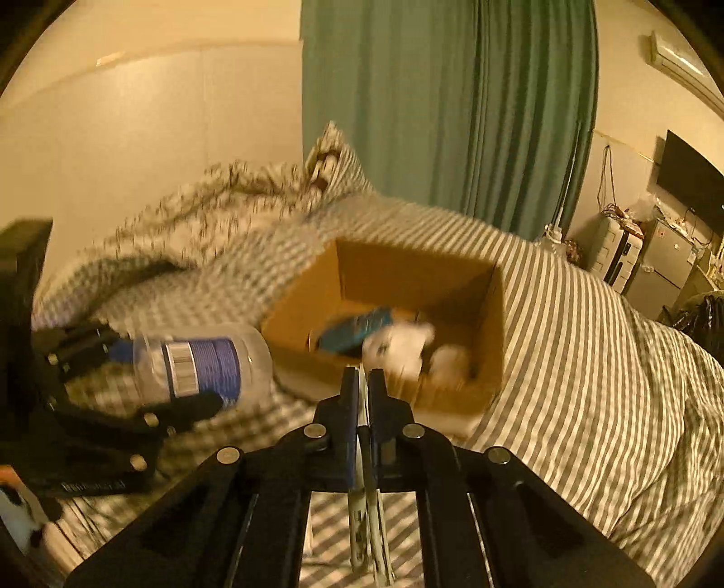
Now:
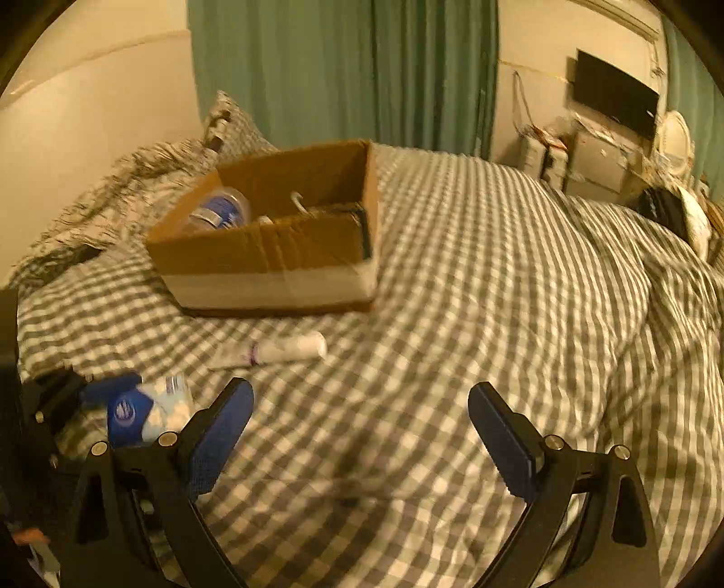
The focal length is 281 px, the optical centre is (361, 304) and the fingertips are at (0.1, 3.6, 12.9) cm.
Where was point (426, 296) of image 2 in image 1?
[511, 437]
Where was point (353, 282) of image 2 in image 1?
[463, 424]
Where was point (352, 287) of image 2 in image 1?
[460, 427]
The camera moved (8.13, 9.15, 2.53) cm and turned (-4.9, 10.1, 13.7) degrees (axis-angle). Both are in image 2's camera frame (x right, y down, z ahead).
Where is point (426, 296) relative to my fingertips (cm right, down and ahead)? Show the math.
Match in image 1: (511, 437)
Lens distortion: too large to triangulate
Depth by eye ≈ 25.5 cm
Right of the camera = (x - centre x) * depth / focal length = (426 - 361) * 25.5 / 281 = 5.9 cm
Down from the camera = (y - centre y) * depth / focal length = (296 - 304) * 25.5 / 281 = -0.7 cm
Offset = (right, down, depth) - fingertips = (5.9, -0.7, 25.5) - (0.1, 3.6, 12.9) = (5.8, -4.3, 12.6) cm
Between the fingers? no
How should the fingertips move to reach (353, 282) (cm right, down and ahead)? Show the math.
Match in image 1: (463, 424)
Lens distortion: too large to triangulate
Depth by eye ≈ 23.2 cm
Right of the camera = (x - centre x) * depth / focal length = (353 - 361) * 23.2 / 281 = -0.7 cm
Down from the camera = (y - centre y) * depth / focal length = (282 - 304) * 23.2 / 281 = -1.8 cm
Offset = (right, down, depth) - fingertips = (-0.7, -1.8, 23.2) - (0.1, 3.6, 12.9) = (-0.8, -5.4, 10.3) cm
Between the fingers? no
